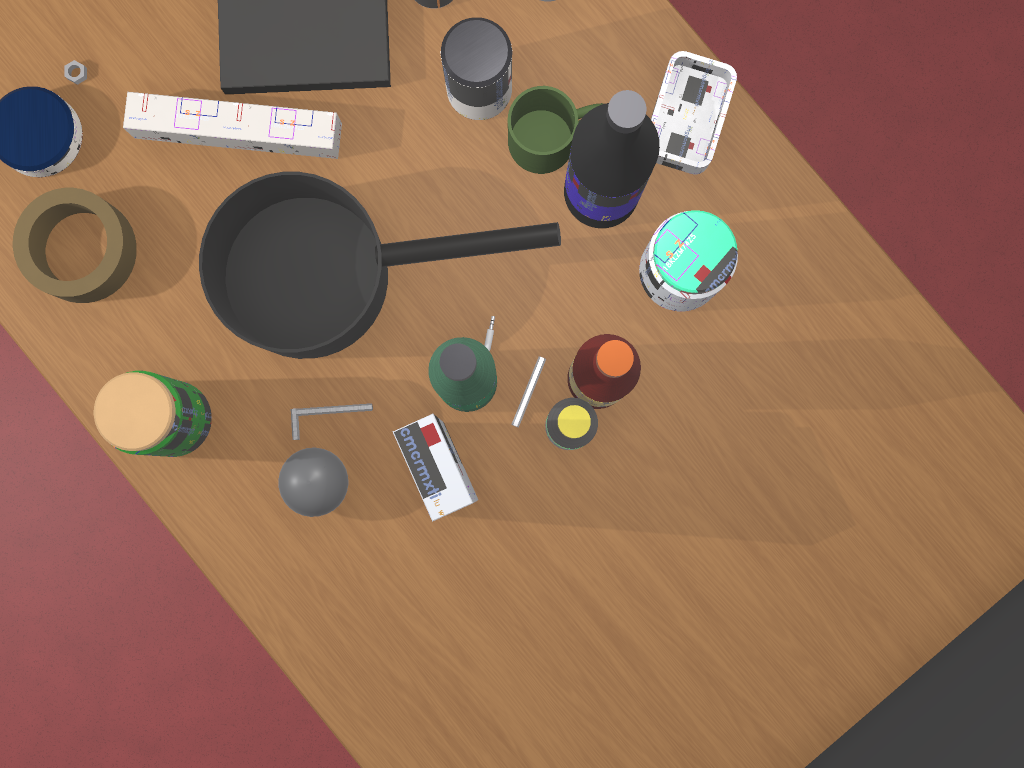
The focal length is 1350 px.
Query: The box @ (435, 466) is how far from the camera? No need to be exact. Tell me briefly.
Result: Depth: 1.1 meters.
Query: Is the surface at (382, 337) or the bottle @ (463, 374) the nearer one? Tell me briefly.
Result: The bottle @ (463, 374) is the nearer one.
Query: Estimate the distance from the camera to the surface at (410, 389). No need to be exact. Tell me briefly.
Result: Close to 1.3 meters.
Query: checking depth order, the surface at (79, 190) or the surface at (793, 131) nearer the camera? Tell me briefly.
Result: Pretty sure it's the surface at (79, 190).
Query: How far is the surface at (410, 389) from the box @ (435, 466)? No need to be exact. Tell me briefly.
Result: 0.2 meters
